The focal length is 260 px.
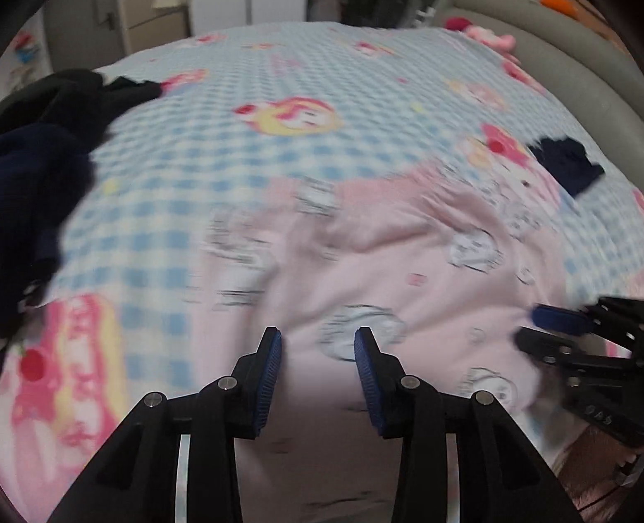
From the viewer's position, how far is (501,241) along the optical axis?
0.617 ft

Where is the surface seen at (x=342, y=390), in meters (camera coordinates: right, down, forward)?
(0.011, 0.063, 0.114)

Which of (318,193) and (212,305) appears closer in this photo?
(212,305)

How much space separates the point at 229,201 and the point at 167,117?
0.230 metres

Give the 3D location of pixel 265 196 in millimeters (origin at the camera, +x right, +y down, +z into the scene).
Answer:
(-42, -49, 184)

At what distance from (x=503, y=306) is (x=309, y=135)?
0.236 m

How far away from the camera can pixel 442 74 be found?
51.8 cm

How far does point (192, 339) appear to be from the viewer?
4.74 inches

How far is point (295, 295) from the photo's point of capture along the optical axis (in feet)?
0.465

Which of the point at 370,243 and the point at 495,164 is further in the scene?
the point at 495,164

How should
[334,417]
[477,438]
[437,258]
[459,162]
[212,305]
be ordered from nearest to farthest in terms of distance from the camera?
[477,438], [334,417], [212,305], [437,258], [459,162]

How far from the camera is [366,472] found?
0.090m

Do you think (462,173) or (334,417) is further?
(462,173)

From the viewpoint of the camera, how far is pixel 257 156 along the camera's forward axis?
21.4 cm

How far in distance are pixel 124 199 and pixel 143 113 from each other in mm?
253

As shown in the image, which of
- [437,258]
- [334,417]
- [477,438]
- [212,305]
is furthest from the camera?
[437,258]

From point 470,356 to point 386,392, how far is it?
87 mm

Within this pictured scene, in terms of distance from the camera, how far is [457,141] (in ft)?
0.965

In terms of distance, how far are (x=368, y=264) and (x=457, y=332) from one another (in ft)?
0.235

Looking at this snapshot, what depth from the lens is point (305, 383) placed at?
0.376ft

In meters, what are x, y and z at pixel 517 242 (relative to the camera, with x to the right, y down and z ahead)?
(0.189, -0.020, 0.192)

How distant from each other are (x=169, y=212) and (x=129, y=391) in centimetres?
12.5

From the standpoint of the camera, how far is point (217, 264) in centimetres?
14.8
